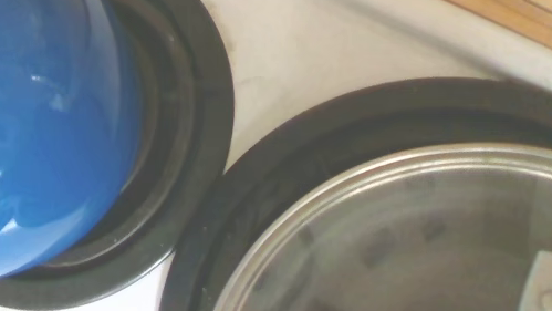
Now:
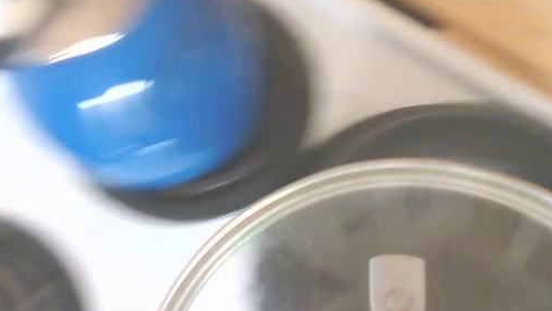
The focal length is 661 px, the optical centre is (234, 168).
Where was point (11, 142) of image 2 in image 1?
out of view
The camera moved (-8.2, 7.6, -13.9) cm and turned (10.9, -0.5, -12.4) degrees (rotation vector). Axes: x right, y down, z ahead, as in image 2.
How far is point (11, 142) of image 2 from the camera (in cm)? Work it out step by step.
Same point in image 1: out of view, so can't triangulate
Depth by eye ≈ 49.8 cm
